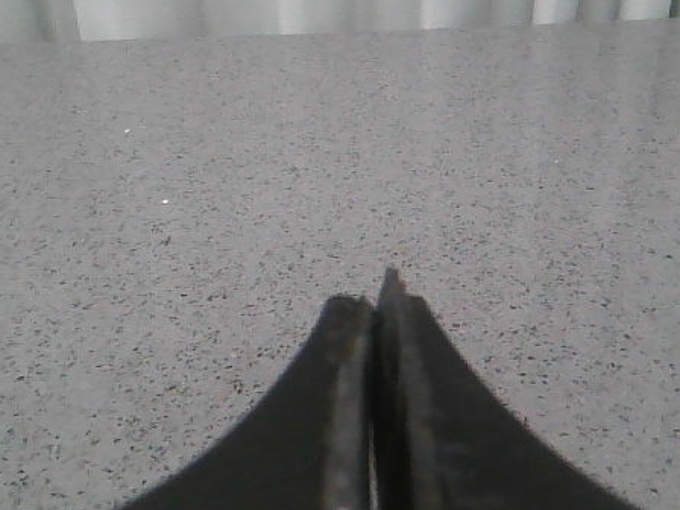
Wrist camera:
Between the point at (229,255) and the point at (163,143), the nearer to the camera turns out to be the point at (229,255).
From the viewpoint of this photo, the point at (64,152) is 501 mm away.
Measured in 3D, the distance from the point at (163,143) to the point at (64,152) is 63 mm.
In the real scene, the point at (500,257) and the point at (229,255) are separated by 144 mm, point to point.
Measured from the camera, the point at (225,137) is 510 mm away.
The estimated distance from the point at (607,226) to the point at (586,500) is 369 mm.
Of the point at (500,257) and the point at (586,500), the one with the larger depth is the point at (500,257).
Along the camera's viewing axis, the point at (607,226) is 412 mm out.
